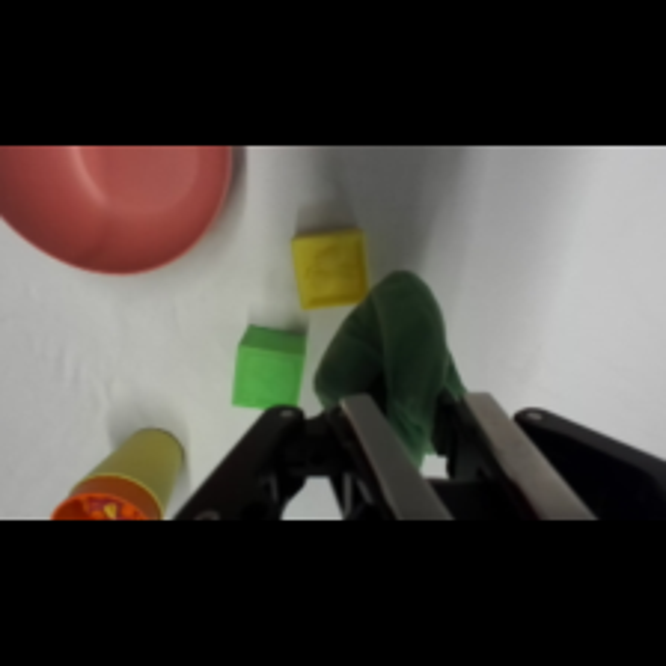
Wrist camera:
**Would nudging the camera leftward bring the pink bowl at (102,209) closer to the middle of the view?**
Yes

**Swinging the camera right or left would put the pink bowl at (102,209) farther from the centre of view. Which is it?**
Right

